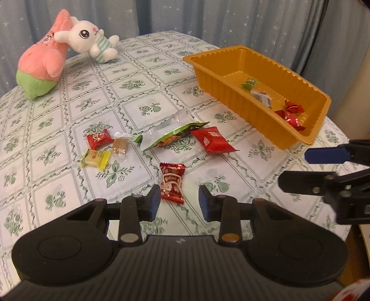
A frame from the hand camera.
Along the camera's viewing axis, the small red candy at (98, 138) is 9.4 inches out.
The z-distance from the camera to the brown candy at (120, 145) is 9.4 inches.
The range from the camera to the dark red snack packet at (172, 181) is 7.9 inches.
Depth-wise, of the spot at (245, 94) and the white rabbit plush at (91, 44), the nearer is the spot at (245, 94).
From the lens, the spot at (308, 192) is about 4.2 inches away.
The z-distance from the camera to the spot at (188, 15) is 26.3 inches.
